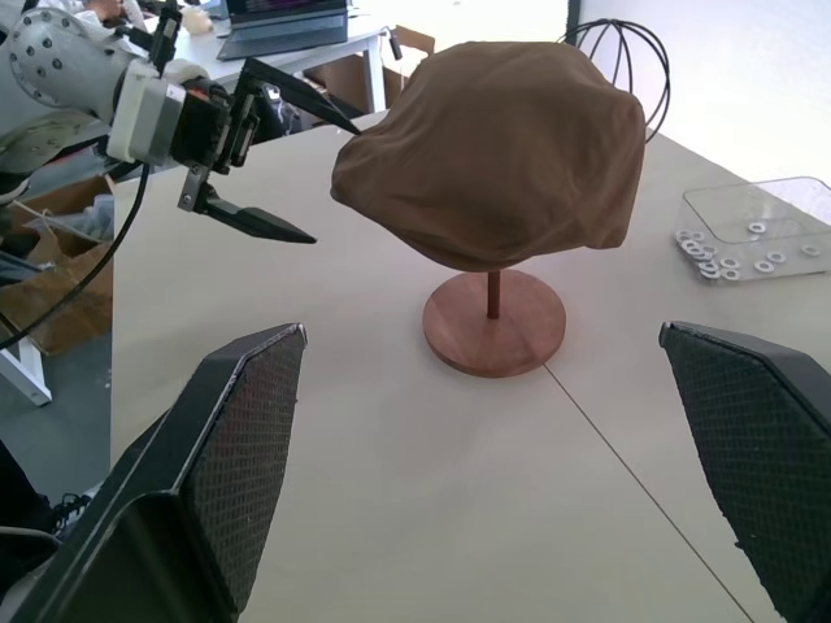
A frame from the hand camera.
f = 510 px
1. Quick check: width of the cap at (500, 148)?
about 21.2 centimeters
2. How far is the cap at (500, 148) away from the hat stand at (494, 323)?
about 22.4 centimeters
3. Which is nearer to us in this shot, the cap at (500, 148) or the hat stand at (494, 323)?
the cap
